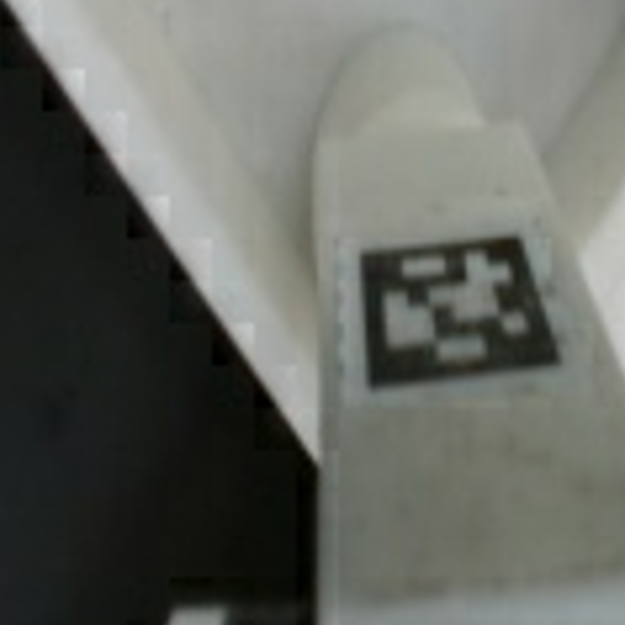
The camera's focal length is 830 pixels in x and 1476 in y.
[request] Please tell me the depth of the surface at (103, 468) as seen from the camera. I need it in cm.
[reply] 17.1
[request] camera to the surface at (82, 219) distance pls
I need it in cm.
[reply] 16.0
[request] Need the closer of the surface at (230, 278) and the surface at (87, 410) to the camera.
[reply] surface at (230, 278)
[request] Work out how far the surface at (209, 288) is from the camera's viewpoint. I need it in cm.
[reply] 13.4
